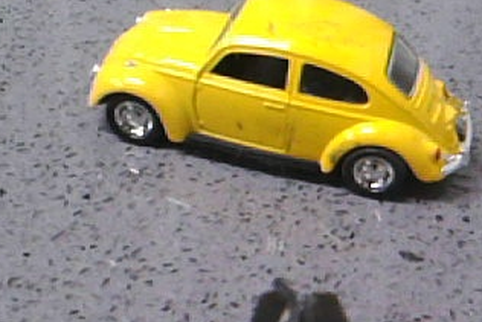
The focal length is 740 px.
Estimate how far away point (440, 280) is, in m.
0.186
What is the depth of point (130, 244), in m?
0.185
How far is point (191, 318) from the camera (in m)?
0.169
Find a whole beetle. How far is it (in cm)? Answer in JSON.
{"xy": [285, 90], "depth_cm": 19.9}
